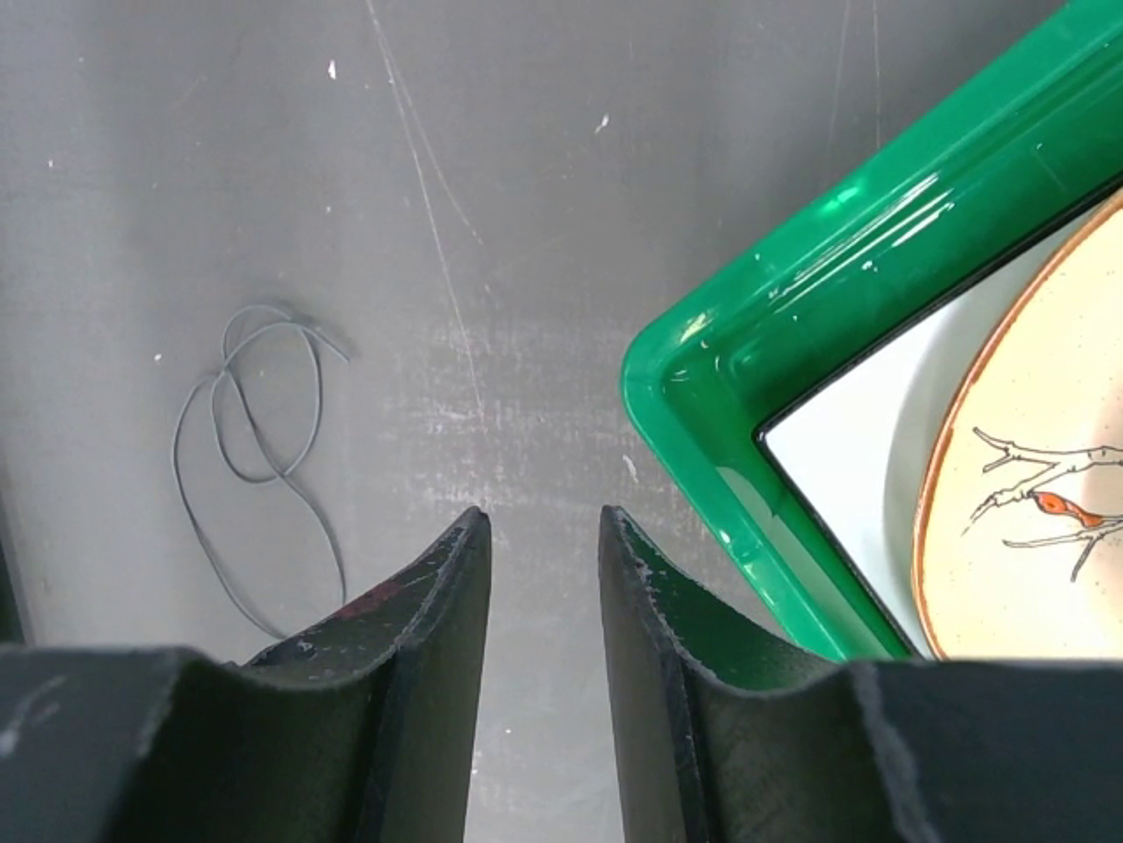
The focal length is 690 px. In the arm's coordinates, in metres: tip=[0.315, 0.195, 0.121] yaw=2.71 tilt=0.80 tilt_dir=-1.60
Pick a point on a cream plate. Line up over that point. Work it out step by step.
Cream plate: at (1027, 492)
Spot straight below the gripper: (658, 442)
Offset right in the image ~ 0.109 m
Offset up in the image ~ -0.002 m
Image right, in the arm's axes = (cos(yaw), sin(yaw)) = (cos(2.71), sin(2.71)) = (-0.908, 0.418)
Image up, in the arm's axes = (-sin(yaw), cos(yaw)) = (-0.418, -0.908)
Move = offset right * image right + offset up * image up = 0.109 * (-0.908, 0.418) + (-0.002) * (-0.418, -0.908) = (-0.098, 0.047) m
Goal = tip + move = (0.315, 0.195) + (-0.098, 0.047) = (0.217, 0.242) m
Length of the move = sqrt((-0.098)**2 + 0.047**2) = 0.109 m
Lined up to begin with (within 0.02 m)? 0.109 >= 0.02, so no
